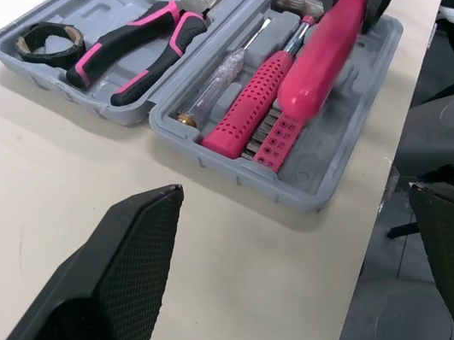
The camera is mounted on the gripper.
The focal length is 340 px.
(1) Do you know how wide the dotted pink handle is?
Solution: 2.2 cm
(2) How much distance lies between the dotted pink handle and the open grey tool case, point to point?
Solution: 6.0 cm
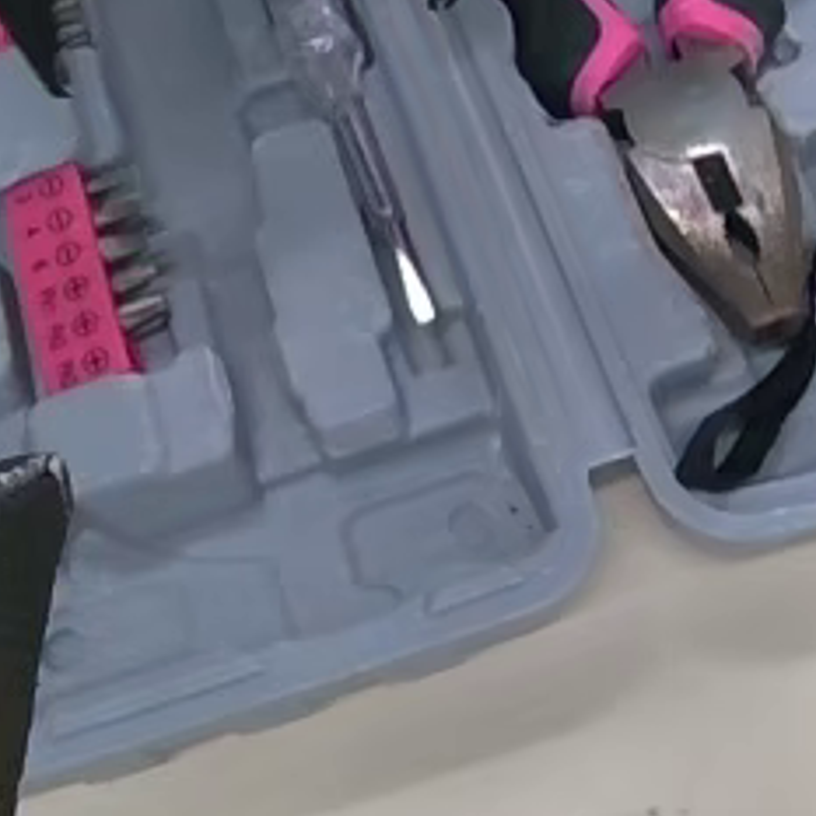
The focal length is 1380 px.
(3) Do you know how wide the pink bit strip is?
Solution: 1.7 cm
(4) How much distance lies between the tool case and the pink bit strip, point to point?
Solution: 8.1 cm
